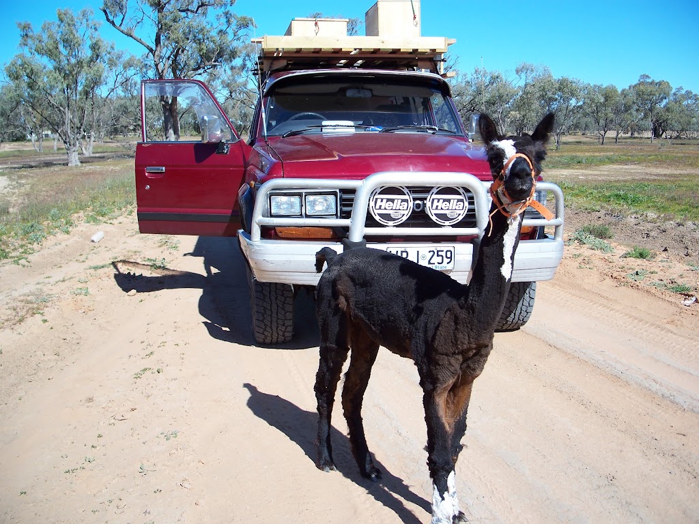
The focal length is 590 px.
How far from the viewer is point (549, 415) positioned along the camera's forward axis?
13.4 ft

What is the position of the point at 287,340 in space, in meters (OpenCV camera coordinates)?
(-0.57, 0.72, 5.35)

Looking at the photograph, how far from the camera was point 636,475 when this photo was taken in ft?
11.2

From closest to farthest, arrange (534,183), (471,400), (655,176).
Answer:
(534,183)
(471,400)
(655,176)

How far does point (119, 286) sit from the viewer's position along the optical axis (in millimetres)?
7895

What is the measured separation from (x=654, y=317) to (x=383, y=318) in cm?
404

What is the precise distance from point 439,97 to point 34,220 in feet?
32.1

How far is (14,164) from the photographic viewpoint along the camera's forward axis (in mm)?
41812

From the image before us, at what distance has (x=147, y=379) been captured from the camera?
15.7ft

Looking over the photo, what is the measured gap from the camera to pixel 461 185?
426cm

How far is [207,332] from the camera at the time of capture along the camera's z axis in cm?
578

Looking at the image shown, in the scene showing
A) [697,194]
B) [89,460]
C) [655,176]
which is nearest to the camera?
[89,460]

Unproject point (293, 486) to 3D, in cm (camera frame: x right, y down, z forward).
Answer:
(-32, 130, 340)

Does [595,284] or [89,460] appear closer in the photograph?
[89,460]

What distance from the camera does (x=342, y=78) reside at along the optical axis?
652cm

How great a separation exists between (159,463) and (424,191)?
2659mm

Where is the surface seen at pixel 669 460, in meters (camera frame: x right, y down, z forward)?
(1.91, 1.19, 3.52)

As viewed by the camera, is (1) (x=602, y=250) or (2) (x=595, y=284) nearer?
(2) (x=595, y=284)

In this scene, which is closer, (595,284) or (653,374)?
(653,374)

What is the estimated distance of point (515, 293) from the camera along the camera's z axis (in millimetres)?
5211

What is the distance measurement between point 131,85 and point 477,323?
46482mm

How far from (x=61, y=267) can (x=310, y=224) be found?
20.9 feet

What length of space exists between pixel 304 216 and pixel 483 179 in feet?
4.74
